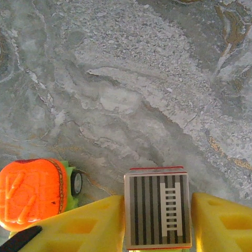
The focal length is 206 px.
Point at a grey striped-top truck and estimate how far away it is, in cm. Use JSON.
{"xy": [157, 212], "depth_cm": 8.2}
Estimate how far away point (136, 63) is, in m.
0.127
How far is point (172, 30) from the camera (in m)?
0.130
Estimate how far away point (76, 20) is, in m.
0.132
